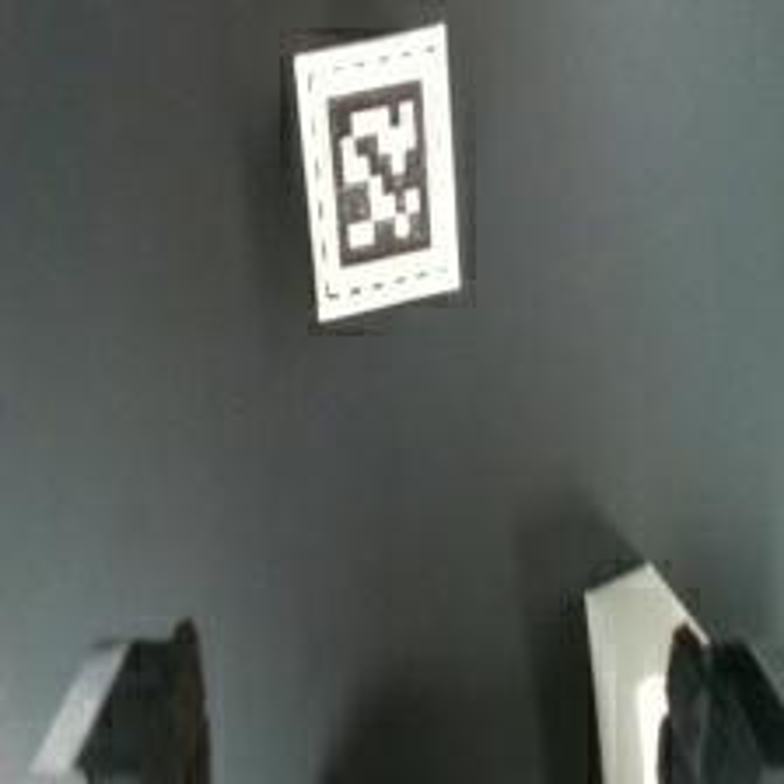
the small tagged block width: 1.2 in.
